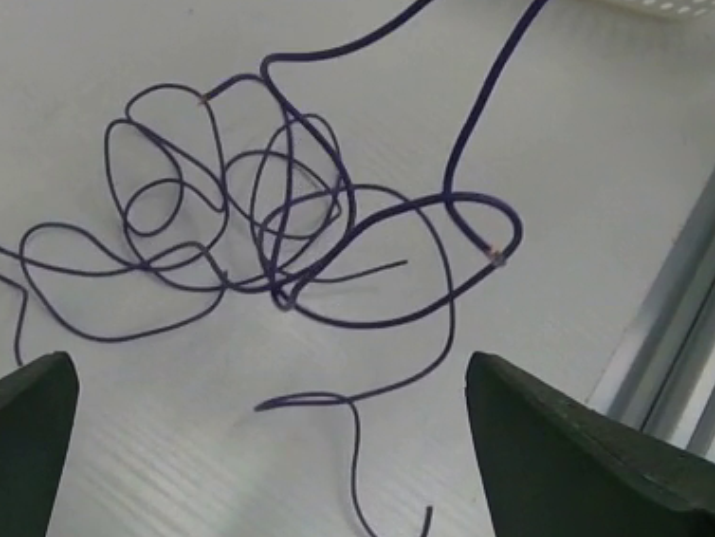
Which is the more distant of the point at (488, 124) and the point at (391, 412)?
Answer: My answer is the point at (488, 124).
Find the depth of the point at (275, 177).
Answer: Approximately 337 mm.
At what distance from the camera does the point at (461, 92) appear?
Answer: Maybe 389 mm.
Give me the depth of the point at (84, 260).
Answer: The depth is 295 mm.
